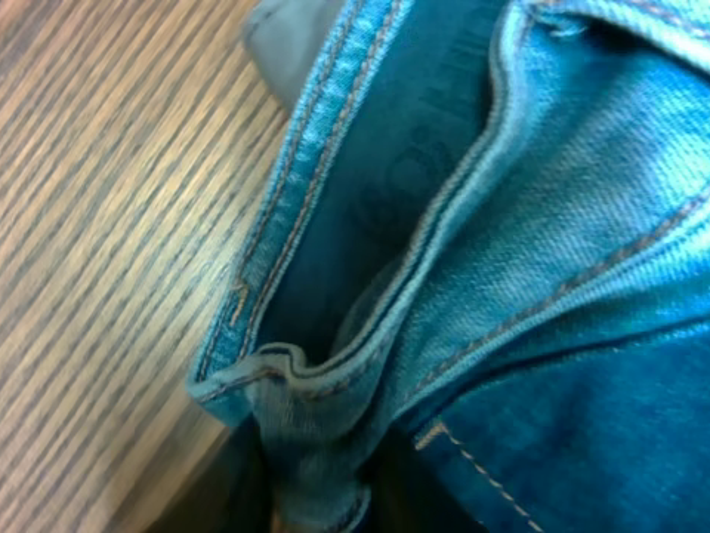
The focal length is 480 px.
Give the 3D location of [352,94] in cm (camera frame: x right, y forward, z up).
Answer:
(-0.1, 9.1, 3.3)

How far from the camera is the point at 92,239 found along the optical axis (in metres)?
0.10

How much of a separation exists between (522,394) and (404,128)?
0.204 feet

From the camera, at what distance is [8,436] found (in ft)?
0.33

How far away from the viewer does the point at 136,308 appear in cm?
10.3

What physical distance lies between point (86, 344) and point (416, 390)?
7.2 cm

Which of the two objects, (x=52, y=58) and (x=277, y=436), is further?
(x=52, y=58)

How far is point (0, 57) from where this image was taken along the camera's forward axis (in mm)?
106

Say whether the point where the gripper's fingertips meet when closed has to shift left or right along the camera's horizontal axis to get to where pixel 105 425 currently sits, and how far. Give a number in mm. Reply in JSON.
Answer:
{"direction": "left", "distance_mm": 48}

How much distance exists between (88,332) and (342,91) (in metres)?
0.07

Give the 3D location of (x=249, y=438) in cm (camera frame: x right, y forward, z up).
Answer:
(-1.7, 7.7, -2.8)

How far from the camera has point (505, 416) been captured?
0.11 m

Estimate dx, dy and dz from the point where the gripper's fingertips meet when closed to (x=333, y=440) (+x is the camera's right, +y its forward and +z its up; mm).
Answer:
(4, -13, 5)

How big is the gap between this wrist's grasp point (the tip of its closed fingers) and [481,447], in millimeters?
37

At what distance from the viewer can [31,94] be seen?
0.347 feet

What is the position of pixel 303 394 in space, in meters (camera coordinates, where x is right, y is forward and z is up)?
(-0.009, 0.080, -0.021)

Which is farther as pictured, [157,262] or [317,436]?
[157,262]

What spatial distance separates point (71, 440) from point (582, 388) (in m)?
0.11

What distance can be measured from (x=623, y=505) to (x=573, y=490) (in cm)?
1.1

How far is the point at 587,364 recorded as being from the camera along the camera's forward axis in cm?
10.7

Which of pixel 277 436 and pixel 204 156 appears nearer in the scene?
pixel 277 436

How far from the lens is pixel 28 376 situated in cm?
10.1

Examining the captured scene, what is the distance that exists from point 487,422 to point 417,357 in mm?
30

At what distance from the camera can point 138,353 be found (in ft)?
0.34
